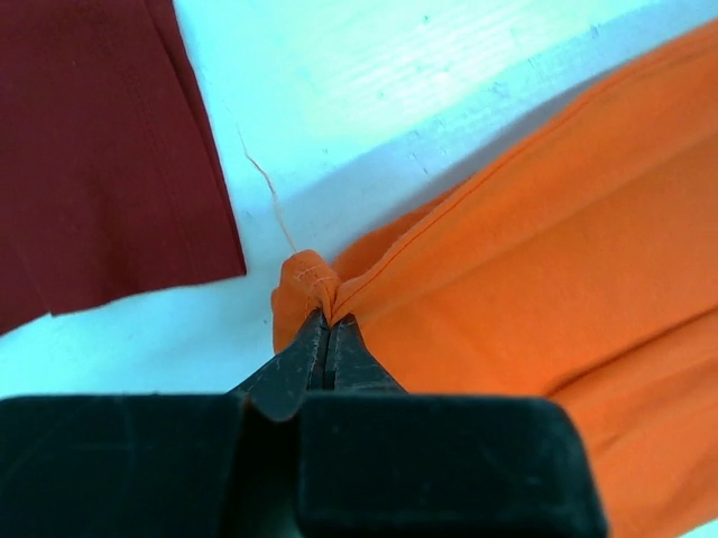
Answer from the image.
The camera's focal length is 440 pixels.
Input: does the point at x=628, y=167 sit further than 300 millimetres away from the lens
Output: no
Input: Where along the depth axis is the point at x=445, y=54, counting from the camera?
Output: Maybe 18.4 centimetres.
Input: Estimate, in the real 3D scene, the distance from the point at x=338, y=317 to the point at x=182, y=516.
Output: I get 10.5 centimetres.
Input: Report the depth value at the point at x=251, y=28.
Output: Close to 18.2 centimetres.
